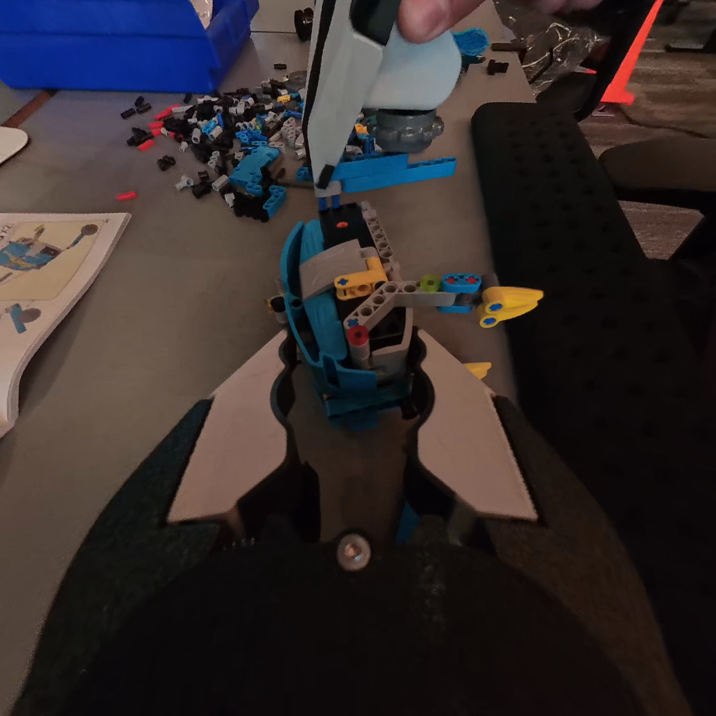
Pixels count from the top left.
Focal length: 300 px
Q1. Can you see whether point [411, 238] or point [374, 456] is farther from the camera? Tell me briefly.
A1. Point [411, 238], it's more distant.

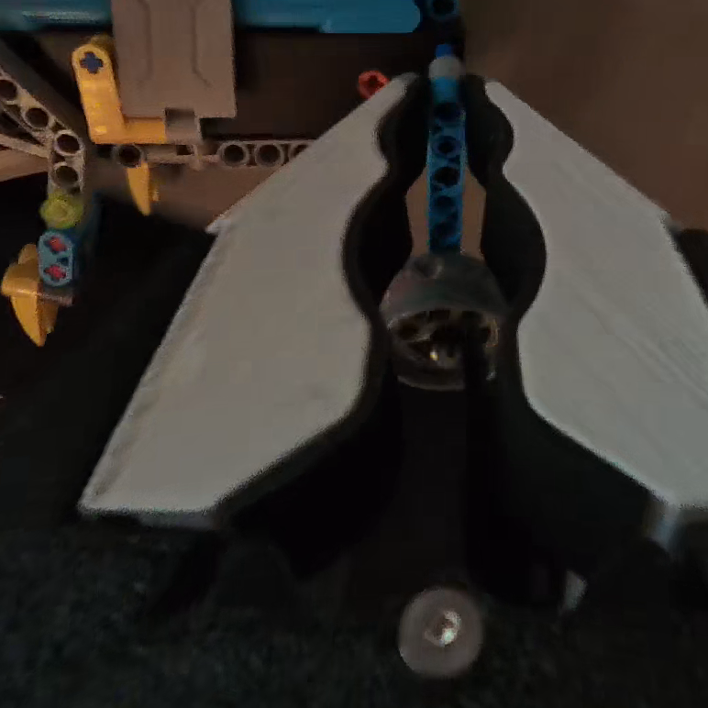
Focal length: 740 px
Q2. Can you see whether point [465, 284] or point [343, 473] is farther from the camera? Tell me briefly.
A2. Point [465, 284], it's more distant.

